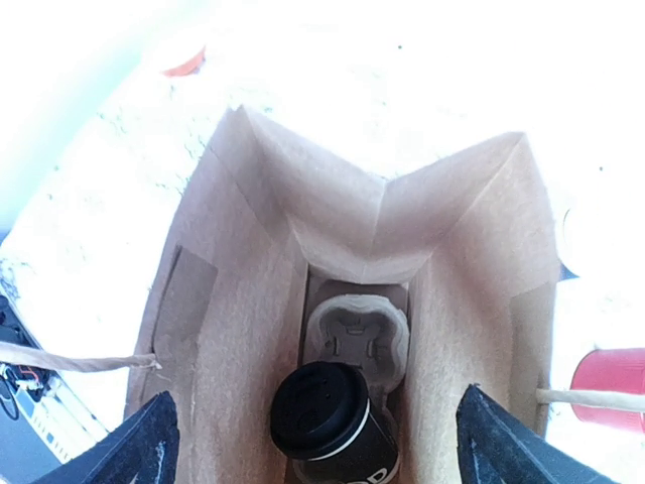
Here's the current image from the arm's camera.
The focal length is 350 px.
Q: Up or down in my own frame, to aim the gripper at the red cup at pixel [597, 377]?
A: Go down.
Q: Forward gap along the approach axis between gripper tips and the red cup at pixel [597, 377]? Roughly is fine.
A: 13 centimeters along the approach axis.
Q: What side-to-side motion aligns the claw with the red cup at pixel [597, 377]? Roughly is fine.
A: It's 34 centimeters to the right.
